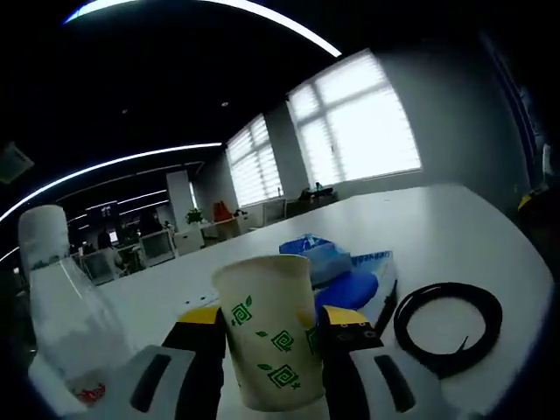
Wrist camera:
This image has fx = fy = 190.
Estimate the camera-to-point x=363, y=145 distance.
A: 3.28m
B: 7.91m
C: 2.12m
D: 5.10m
C
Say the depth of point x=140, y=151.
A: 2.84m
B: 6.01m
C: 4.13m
A
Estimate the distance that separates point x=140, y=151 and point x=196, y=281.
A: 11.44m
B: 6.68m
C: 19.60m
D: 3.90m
D
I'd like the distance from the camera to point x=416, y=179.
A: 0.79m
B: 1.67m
B
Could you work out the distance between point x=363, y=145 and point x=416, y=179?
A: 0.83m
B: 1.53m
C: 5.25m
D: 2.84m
A
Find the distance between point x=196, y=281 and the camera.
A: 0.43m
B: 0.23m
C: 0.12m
A
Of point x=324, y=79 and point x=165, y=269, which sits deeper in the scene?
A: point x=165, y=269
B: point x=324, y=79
B
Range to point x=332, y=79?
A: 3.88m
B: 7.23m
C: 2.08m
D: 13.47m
C
